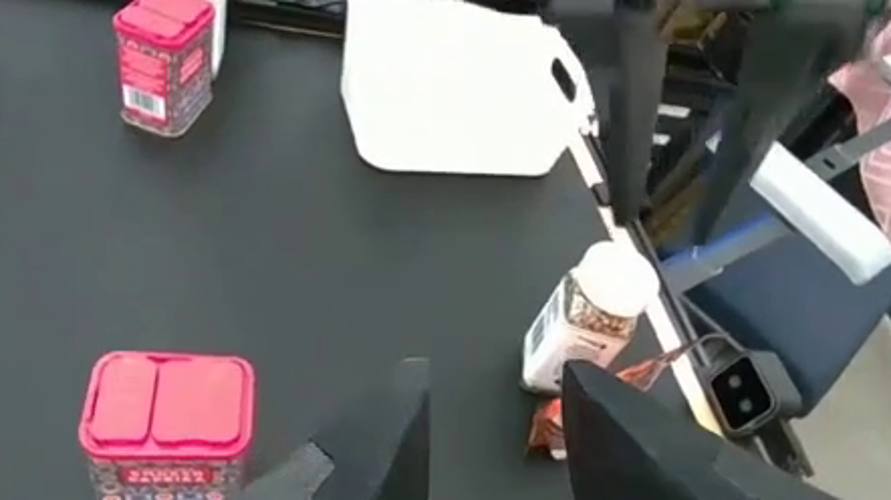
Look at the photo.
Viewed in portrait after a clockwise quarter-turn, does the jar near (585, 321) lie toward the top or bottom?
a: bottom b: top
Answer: a
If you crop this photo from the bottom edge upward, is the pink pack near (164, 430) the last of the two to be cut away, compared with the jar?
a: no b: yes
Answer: a
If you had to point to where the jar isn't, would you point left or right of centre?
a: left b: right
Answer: a
